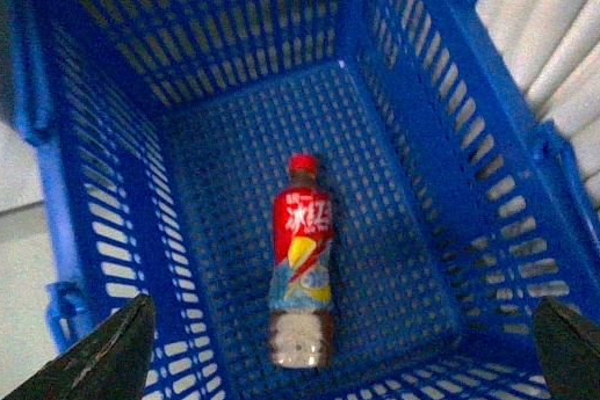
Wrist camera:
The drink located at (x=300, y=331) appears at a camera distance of 44.8 cm.
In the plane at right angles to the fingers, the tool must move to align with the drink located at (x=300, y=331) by 1.1 cm left and 25.7 cm down.
